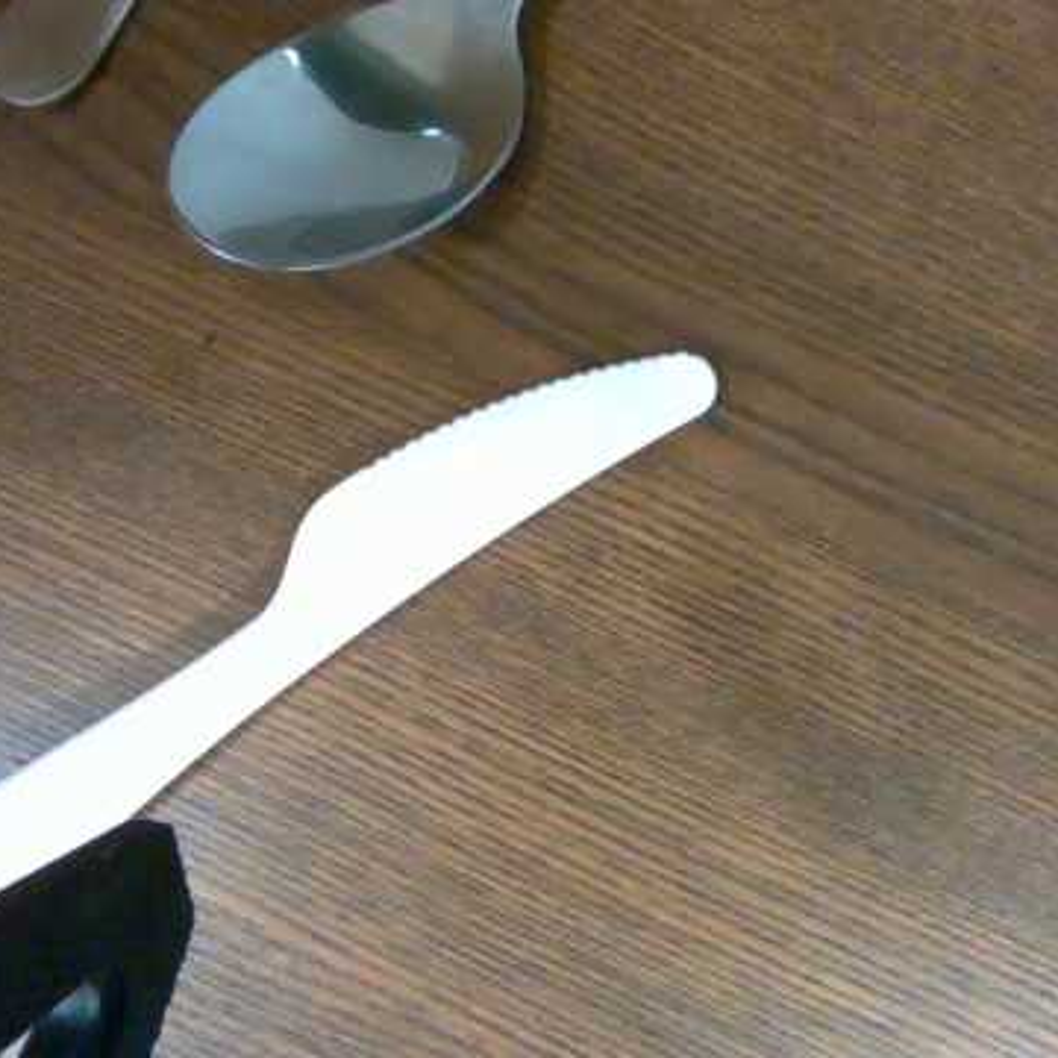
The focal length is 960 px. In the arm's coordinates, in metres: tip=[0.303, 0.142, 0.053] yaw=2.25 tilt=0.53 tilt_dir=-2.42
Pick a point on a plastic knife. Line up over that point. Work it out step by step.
Plastic knife: at (289, 636)
Going straight down, the gripper lands at: (649, 761)
Gap right in the image ≈ -0.061 m
Gap up in the image ≈ 0.021 m
Image right, in the arm's axes = (cos(yaw), sin(yaw)) = (cos(2.25), sin(2.25)) = (-0.628, 0.778)
Image up, in the arm's axes = (-sin(yaw), cos(yaw)) = (-0.778, -0.628)
Move = gap right · image right + gap up · image up = -0.061 · (-0.628, 0.778) + 0.021 · (-0.778, -0.628) = (0.022, -0.061) m
Target = tip + move = (0.303, 0.142) + (0.022, -0.061) = (0.325, 0.081) m
Distance to move = √(0.022² + (-0.061)²) = 0.065 m
Lined up already (within 0.02 m)? 0.065 ≥ 0.02, so no
